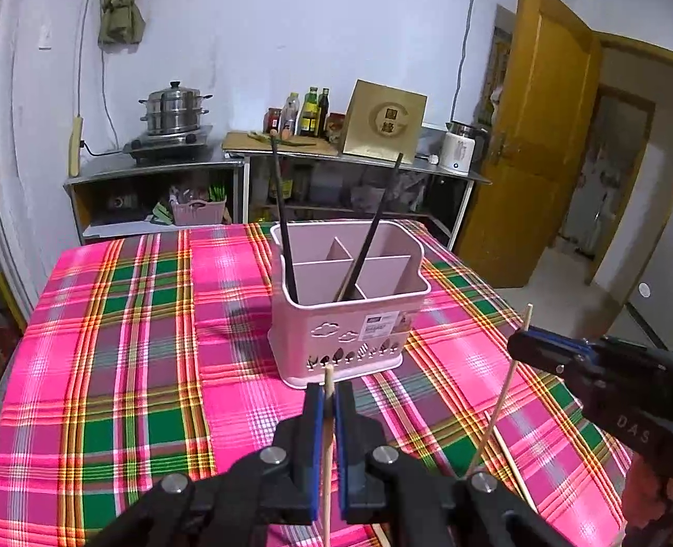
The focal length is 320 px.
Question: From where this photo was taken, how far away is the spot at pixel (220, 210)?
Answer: 117 centimeters

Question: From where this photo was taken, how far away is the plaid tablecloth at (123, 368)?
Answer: 29 centimeters

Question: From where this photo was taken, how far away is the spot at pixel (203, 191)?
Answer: 114 centimeters

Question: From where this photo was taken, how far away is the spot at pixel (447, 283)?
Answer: 54 centimeters

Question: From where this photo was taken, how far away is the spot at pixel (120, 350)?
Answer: 30 centimeters

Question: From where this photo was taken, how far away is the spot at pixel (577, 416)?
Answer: 31 centimeters

